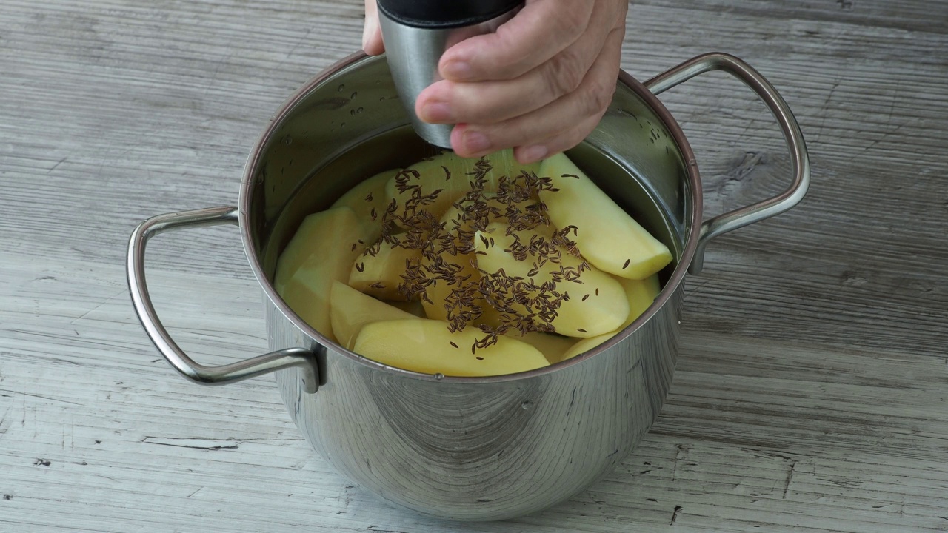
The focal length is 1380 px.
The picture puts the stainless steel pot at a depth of 0.56 meters.
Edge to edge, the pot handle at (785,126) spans 0.08 meters.
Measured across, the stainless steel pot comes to 0.29 meters.
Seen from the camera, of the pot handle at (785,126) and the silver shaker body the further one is the pot handle.
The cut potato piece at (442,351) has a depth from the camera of 0.59 meters.
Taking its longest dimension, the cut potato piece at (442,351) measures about 0.08 meters.
